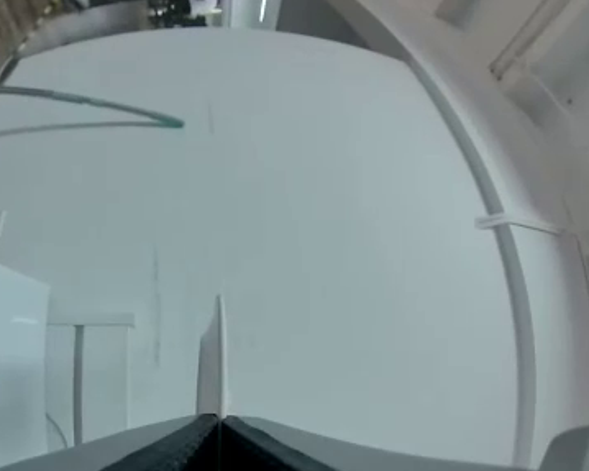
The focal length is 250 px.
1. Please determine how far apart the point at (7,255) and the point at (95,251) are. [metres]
0.265 metres
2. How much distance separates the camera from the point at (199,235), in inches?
That's 21.6 inches.
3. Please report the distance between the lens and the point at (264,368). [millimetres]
The camera is 472 millimetres from the point at (264,368).
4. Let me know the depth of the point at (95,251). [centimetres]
Estimated at 44.7 centimetres.
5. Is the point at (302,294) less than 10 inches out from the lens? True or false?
False.
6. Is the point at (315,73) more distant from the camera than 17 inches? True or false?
True.
